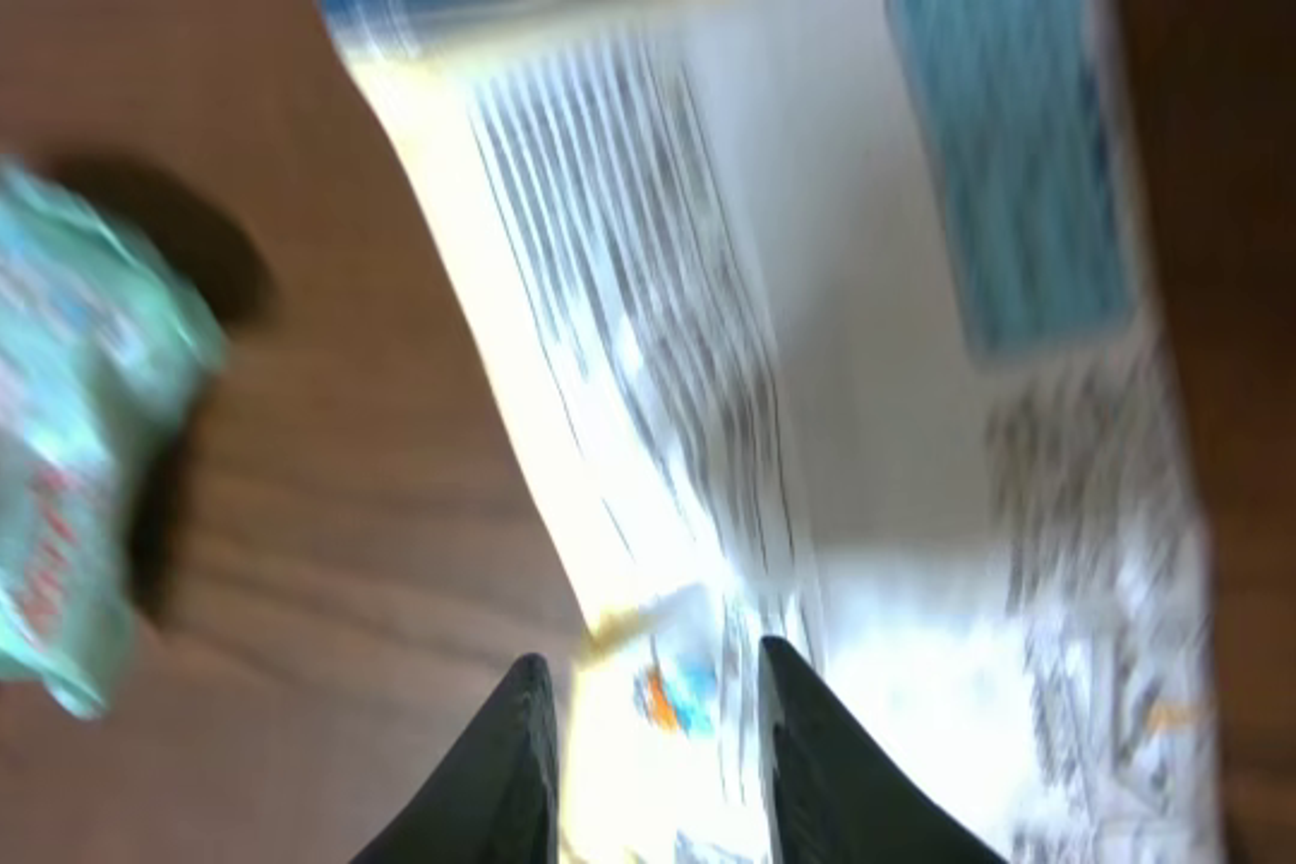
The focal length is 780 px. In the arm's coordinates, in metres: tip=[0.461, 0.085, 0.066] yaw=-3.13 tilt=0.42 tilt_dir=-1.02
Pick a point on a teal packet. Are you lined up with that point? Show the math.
Teal packet: pixel (54, 356)
Spot straight below the gripper: (682, 619)
Gap right in the picture ≈ -0.143 m
Gap up in the picture ≈ 0.045 m
Picture right, in the arm's axes = (cos(yaw), sin(yaw)) = (cos(-3.13), sin(-3.13)) = (-1.000, -0.012)
Picture up, in the arm's axes = (-sin(yaw), cos(yaw)) = (0.012, -1.000)
Move = gap right × picture right + gap up × picture up = -0.143 × (-1.000, -0.012) + 0.045 × (0.012, -1.000) = (0.144, -0.043) m
Goal = tip + move = (0.461, 0.085) + (0.144, -0.043) = (0.605, 0.042) m
Length of the move = √(0.144² + (-0.043)²) = 0.150 m
Lined up (within 0.02 m)? 0.150 ≥ 0.02, so no
